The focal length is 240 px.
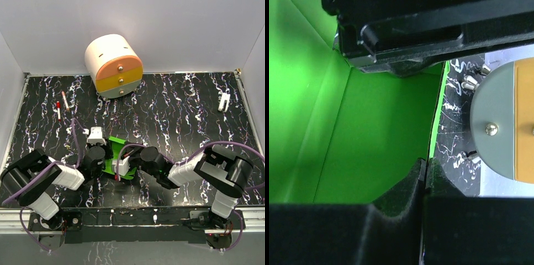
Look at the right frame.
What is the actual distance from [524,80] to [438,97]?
0.259 meters

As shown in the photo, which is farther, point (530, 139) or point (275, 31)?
point (530, 139)

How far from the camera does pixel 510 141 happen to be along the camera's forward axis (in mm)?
390

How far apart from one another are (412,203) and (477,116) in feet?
1.181

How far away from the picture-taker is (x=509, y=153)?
1.317ft

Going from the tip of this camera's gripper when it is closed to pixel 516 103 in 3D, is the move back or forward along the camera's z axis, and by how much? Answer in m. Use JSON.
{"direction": "forward", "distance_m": 0.212}

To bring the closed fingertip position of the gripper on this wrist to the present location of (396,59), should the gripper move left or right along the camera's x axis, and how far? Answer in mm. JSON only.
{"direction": "left", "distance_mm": 18}

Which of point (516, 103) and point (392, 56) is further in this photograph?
point (516, 103)

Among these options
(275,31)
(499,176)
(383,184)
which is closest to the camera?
(275,31)

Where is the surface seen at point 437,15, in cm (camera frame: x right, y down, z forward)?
(1.1, -3.7, 7.5)

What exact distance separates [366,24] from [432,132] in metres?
0.083

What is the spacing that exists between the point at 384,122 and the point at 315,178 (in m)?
0.059

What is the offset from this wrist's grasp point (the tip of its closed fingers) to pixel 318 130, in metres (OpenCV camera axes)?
(-0.069, -0.021, 0.017)

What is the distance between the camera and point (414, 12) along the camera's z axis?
74 mm

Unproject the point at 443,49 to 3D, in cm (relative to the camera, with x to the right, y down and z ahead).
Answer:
(1.7, -3.3, 9.5)

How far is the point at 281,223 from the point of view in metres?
0.034

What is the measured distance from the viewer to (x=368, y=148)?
16.2 centimetres

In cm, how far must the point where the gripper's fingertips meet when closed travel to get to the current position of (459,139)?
29.3

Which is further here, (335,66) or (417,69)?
(335,66)

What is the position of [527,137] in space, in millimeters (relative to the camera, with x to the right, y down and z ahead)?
(210, 9, 373)

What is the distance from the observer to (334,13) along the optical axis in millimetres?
87

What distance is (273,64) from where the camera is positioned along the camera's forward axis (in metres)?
0.133

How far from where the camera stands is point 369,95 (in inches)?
6.76

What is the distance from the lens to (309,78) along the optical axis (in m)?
0.155

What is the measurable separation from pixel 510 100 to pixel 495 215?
1.236 feet

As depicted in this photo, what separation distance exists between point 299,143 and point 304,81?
3.7cm

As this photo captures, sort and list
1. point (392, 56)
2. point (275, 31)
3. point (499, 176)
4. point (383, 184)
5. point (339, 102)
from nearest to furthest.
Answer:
point (392, 56) → point (275, 31) → point (383, 184) → point (339, 102) → point (499, 176)
